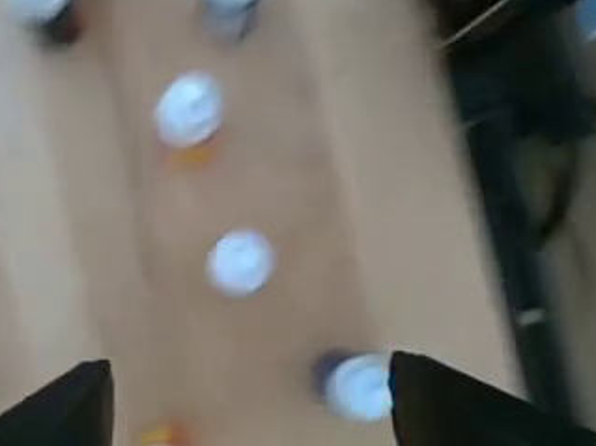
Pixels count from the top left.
Question: i need the depth for the spot at pixel column 150, row 411
Answer: 18.8 centimeters

Question: i need the depth for the spot at pixel column 529, row 131
Answer: 21.6 centimeters

Question: i need the depth for the spot at pixel column 262, row 310
Answer: 19.8 centimeters

Question: i need the depth for the spot at pixel column 578, row 183
Answer: 22.6 centimeters

Question: i need the depth for the spot at pixel column 68, row 217
Answer: 18.8 centimeters

